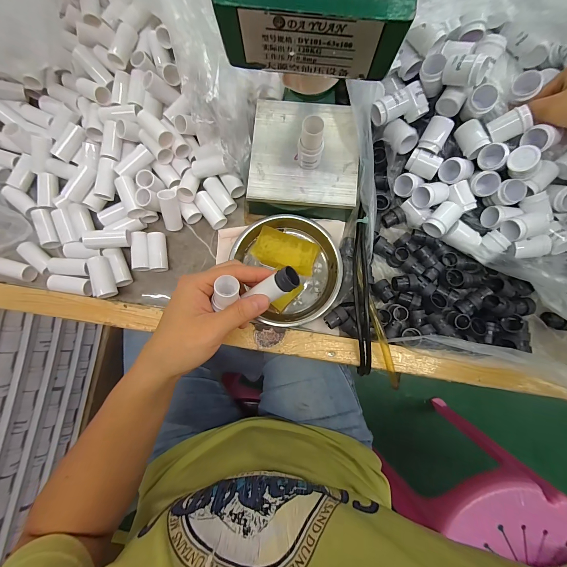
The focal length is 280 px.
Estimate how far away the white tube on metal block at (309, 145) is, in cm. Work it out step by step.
Edges: (312, 114), (309, 169)
Real span ≈ 5.6 cm
Span in pixels = √((312 - 309)² + (169 - 114)²) = 55 px
Depth = focal length × real span / span in pixels = 280 × 5.6 / 55 = 28.5 cm
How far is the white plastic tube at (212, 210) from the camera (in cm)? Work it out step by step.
Edges: (197, 193), (222, 227)
Real span ≈ 5.4 cm
Span in pixels = √((222 - 197)² + (227 - 193)²) = 42 px
Depth = focal length × real span / span in pixels = 280 × 5.4 / 42 = 36.0 cm
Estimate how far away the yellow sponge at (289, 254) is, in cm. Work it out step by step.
Edges: (255, 242), (315, 261)
Real span ≈ 7.7 cm
Span in pixels = √((315 - 255)² + (261 - 242)²) = 63 px
Depth = focal length × real span / span in pixels = 280 × 7.7 / 63 = 34.2 cm
